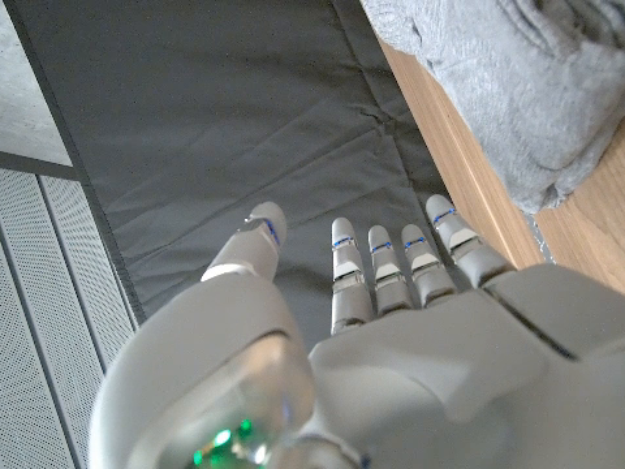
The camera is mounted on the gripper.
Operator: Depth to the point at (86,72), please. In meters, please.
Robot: Somewhere near 0.822 m.
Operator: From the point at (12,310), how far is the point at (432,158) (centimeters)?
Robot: Around 155.1 cm, point to point.
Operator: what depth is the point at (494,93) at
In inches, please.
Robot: It's 6.7 in away.
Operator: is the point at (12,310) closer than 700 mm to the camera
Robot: no
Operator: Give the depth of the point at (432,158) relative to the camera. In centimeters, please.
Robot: The depth is 51.4 cm.
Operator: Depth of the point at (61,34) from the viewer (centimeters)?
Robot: Maybe 84.1 cm.
